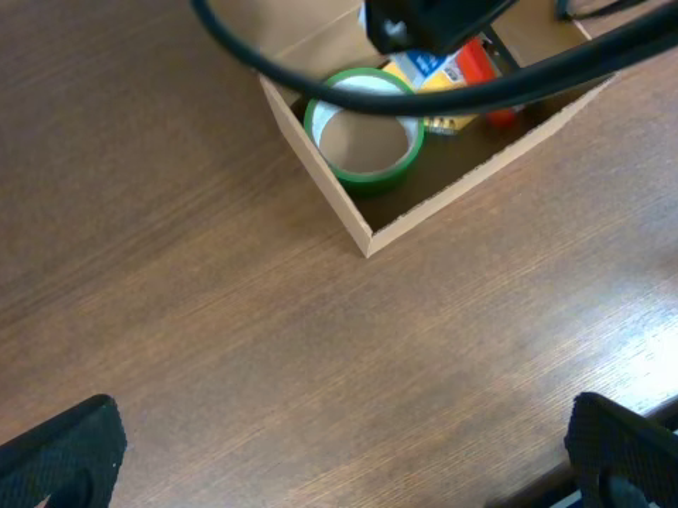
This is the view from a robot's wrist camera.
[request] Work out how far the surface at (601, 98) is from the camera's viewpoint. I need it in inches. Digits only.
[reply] 15.2
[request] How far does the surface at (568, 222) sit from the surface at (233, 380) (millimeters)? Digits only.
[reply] 304
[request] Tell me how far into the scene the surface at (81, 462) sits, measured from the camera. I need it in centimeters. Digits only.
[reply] 8.2
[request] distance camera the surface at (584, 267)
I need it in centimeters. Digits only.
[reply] 36.9
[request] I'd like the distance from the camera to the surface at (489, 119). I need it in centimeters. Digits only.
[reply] 37.1
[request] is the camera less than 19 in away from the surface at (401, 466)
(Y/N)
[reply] Y
